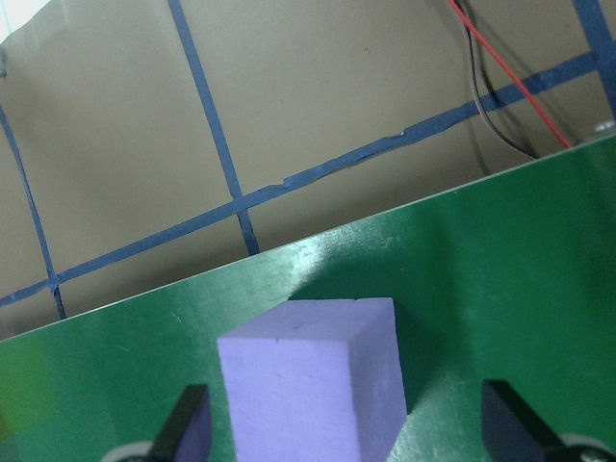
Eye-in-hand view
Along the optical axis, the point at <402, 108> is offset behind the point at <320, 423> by 0.106 meters.
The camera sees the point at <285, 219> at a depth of 0.319 meters.
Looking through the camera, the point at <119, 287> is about 0.407 meters away.
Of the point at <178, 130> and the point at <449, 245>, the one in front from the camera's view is the point at <449, 245>.
